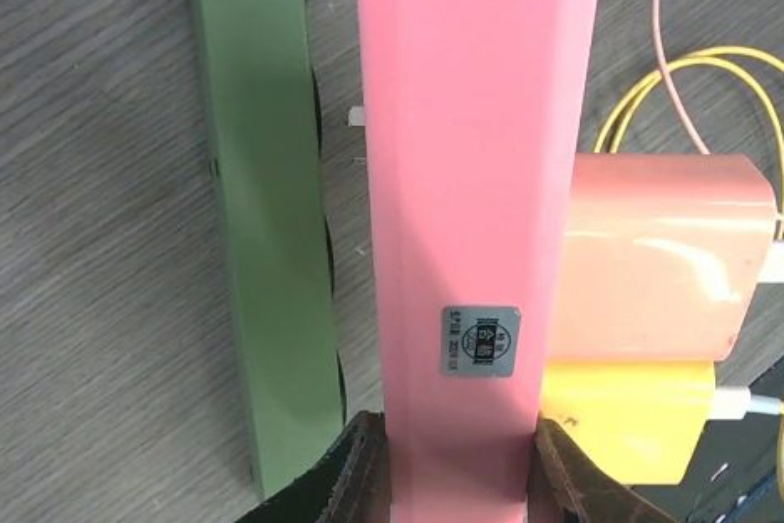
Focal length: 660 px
[request] Suppose we store range-from-camera for the yellow plug and the pink socket block located at (474, 25). Which gets the minimum of the two ranges, the pink socket block located at (474, 25) or the yellow plug? Answer in JSON.
[reply] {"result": "the pink socket block"}
[request] With a horizontal ruler's zero at the left edge of the photo, which has the smaller reading, the yellow plug or the pink socket block located at (474, 25)? Answer in JSON.
[reply] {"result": "the pink socket block"}
[request] After mirroring the image left-to-right, which would appear higher, the pink socket block located at (474, 25) or the yellow plug? Answer in JSON.
[reply] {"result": "the pink socket block"}
[request] Rotate this picture by 180°. Which side is the pink socket block located at (474, 25) on relative to the yellow plug, right or left? Answer in JSON.
[reply] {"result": "right"}
[request] Using a heat-style depth colormap where near is light and far is dark, would the pink socket block located at (474, 25) or the yellow plug be the darker patch? Answer the yellow plug or the pink socket block located at (474, 25). Answer in JSON.
[reply] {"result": "the yellow plug"}
